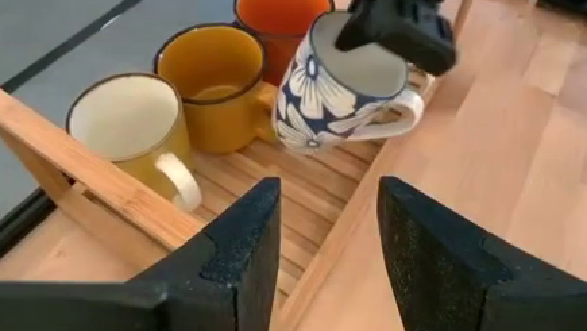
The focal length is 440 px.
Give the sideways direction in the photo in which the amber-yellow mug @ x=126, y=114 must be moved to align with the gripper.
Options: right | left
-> right
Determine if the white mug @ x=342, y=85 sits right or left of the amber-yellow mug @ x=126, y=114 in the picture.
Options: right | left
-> right
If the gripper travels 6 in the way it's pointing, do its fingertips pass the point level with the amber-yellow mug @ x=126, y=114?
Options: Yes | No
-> No
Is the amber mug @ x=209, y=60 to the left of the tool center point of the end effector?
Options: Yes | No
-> Yes
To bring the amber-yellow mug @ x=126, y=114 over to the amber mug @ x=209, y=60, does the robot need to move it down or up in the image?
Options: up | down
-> up
